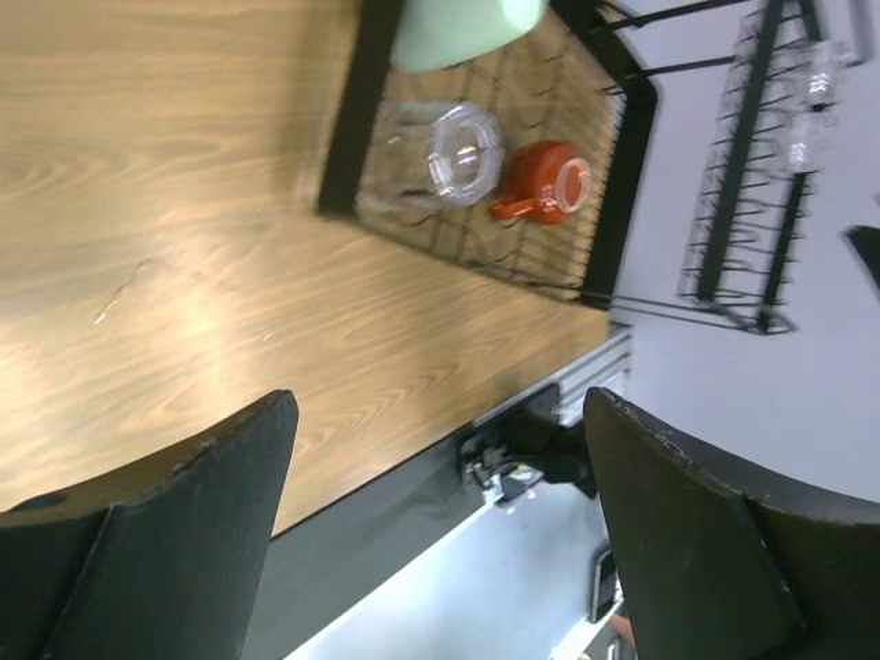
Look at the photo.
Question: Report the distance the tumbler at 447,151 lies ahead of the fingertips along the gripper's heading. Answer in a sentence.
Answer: Measured along the approach axis, the fingertips are short of the tumbler at 447,151 by 24.3 centimeters.

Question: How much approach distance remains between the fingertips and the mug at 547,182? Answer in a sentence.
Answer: In the gripper's forward direction, the gap from the tips to the mug at 547,182 measures 34.8 centimeters.

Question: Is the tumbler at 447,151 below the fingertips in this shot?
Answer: No.

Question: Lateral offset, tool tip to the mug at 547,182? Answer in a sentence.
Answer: The lateral offset of the mug at 547,182 from the gripper fingertips is 10.0 centimeters right.

